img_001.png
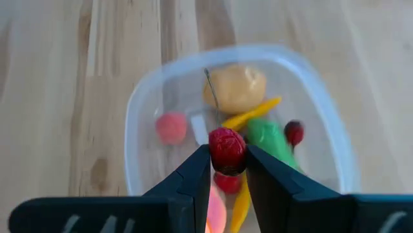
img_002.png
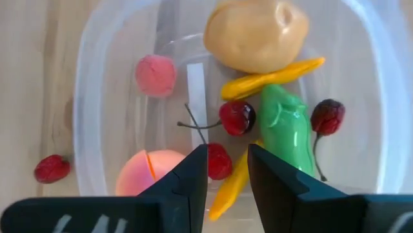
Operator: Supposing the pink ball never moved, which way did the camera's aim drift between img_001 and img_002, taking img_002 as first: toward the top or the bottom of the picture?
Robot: the top
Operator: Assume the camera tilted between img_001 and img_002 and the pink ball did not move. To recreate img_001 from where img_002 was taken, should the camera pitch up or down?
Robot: up
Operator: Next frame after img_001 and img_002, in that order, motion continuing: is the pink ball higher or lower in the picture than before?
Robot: higher
